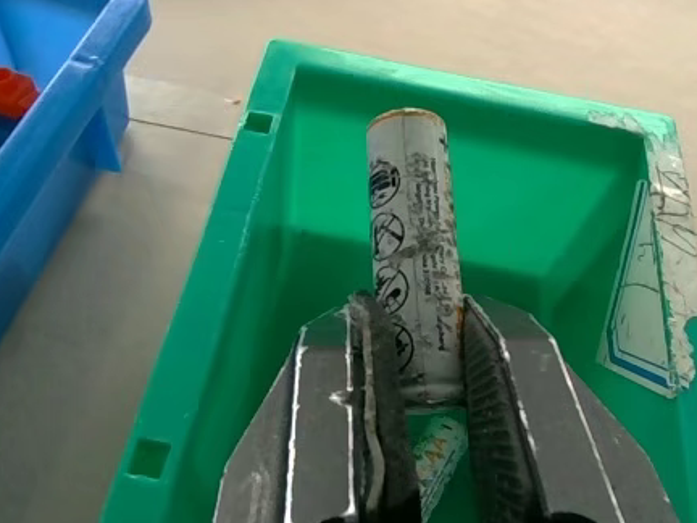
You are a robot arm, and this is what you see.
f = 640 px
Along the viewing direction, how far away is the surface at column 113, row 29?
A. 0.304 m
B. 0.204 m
B

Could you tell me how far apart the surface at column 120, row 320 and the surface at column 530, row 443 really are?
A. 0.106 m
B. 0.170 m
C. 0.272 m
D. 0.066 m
B

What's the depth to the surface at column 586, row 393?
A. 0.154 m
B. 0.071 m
B

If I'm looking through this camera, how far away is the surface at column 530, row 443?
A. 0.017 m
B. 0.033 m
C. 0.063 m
C

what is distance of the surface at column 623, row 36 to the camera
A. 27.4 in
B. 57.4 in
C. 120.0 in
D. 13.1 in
D

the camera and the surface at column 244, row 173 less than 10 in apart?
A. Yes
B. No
A

